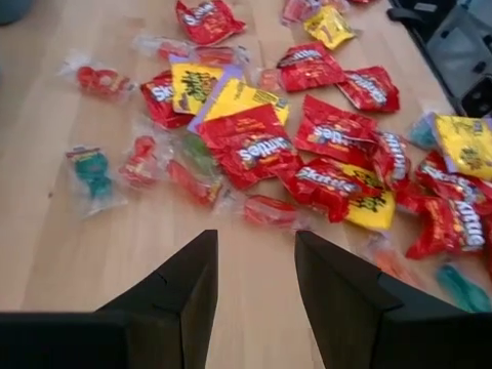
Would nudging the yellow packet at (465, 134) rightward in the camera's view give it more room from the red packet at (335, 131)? yes
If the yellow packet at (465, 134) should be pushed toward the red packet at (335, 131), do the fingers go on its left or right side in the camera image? right
